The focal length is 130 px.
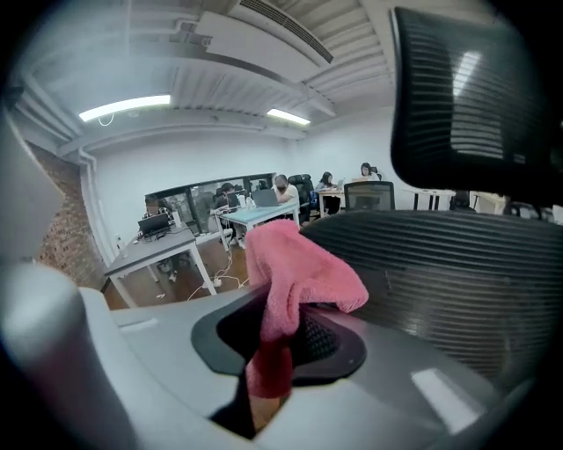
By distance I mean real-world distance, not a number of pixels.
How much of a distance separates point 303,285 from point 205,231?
3.577 meters

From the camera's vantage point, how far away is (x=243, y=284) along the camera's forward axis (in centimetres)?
143.0

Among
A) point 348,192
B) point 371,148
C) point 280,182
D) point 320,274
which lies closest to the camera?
point 320,274

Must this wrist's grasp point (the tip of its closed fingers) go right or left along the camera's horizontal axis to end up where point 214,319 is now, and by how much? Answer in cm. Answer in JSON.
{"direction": "left", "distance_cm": 2.4}

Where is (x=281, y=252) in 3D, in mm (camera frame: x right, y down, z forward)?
(-1, 23, 98)

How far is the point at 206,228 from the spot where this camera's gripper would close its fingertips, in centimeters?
353.4

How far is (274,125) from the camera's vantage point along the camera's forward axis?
9.938ft

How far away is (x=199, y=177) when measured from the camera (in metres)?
2.680

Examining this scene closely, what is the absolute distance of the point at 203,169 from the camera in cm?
270.2

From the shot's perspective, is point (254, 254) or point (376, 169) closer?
point (254, 254)

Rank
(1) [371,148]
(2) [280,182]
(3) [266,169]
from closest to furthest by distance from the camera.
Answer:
(2) [280,182], (1) [371,148], (3) [266,169]

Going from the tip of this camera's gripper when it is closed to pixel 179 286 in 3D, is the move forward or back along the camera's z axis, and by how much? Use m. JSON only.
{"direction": "forward", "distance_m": 1.300}

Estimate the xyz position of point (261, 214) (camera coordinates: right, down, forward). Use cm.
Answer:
(-22.2, -8.2, 142.3)

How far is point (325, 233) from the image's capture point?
10.0cm

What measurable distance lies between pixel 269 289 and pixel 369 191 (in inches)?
53.61

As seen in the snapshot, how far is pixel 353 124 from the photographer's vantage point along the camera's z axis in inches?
103.28

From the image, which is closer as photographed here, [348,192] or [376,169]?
[348,192]

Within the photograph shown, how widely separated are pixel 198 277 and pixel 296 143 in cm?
435.4

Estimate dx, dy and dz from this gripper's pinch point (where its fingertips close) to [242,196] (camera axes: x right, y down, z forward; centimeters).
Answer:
(-58.3, -42.7, 179.9)

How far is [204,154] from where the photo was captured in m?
2.636

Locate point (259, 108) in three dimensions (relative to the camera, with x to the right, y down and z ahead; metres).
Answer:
(-0.533, -2.711, 2.596)

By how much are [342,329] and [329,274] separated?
1.64 inches

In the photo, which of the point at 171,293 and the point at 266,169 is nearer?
the point at 171,293

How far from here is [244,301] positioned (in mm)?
68

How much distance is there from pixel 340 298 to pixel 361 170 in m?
3.094

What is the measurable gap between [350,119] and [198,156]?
3.760 metres

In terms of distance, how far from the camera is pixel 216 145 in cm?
277.3
